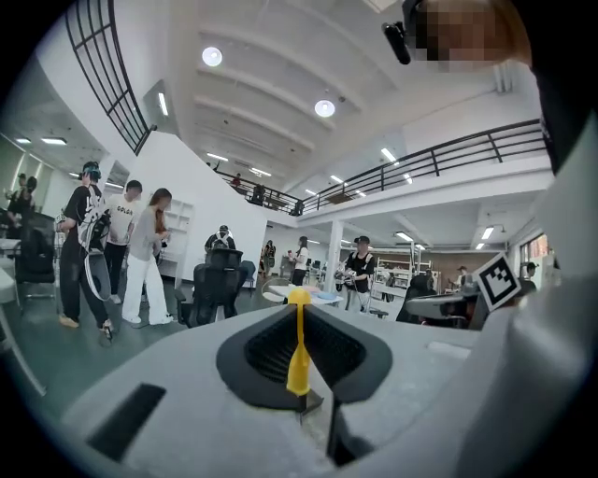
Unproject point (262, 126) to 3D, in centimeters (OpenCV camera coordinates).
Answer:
(-152.8, -448.3, 485.2)

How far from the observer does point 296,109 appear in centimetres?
421.1

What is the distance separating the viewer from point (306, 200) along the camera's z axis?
20.762ft

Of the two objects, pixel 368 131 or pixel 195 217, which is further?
pixel 368 131

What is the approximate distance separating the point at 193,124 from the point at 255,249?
6.157 metres

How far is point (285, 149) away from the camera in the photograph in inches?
240.95

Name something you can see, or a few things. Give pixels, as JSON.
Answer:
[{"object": "screwdriver", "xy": [300, 349]}]

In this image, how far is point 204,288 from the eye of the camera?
1045 millimetres

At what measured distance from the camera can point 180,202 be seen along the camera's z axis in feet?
8.594

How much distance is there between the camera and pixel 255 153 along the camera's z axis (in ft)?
20.770

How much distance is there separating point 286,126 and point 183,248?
18.762ft

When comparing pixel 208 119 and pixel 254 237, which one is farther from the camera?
pixel 208 119

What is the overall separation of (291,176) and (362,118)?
460.7cm

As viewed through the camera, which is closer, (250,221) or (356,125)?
(250,221)

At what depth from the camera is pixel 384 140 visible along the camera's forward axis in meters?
3.896

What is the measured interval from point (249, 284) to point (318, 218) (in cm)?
309.3

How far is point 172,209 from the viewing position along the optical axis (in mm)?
2510

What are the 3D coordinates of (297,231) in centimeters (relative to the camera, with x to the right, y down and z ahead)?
(-8.1, -20.1, 685.7)
